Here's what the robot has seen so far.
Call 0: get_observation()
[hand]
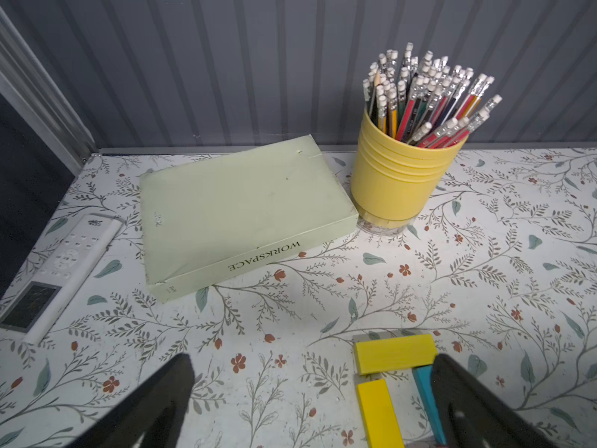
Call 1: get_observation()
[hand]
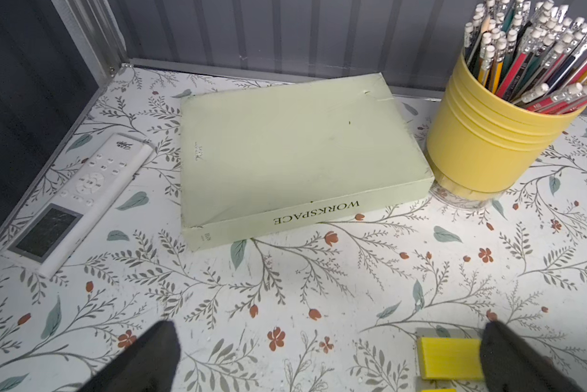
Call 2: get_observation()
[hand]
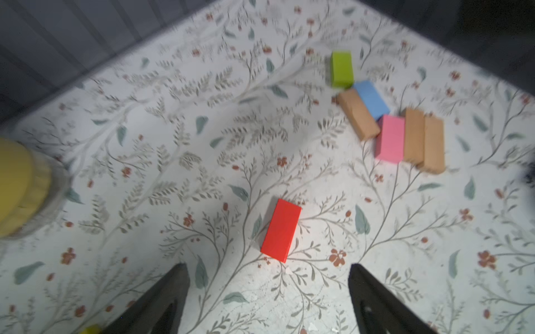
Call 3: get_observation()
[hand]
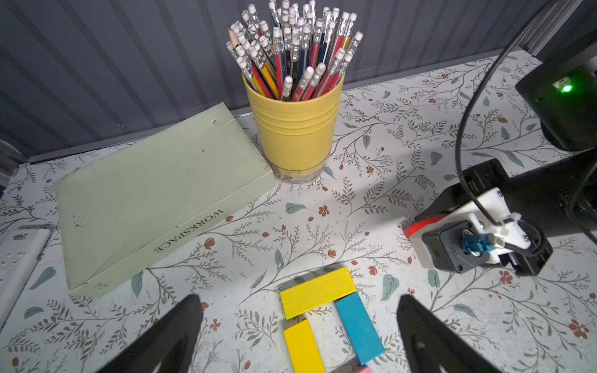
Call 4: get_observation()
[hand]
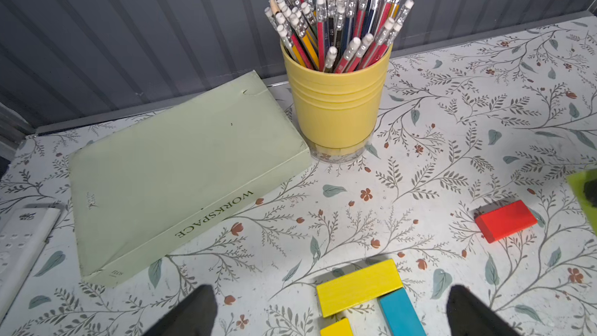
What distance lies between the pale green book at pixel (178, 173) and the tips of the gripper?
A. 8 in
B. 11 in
B. 11 in
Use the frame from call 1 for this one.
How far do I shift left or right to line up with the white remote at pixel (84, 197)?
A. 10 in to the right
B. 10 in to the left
B. 10 in to the left
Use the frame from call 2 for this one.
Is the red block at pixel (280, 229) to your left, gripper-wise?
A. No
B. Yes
A. No
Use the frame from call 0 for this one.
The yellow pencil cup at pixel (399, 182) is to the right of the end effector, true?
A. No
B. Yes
B. Yes
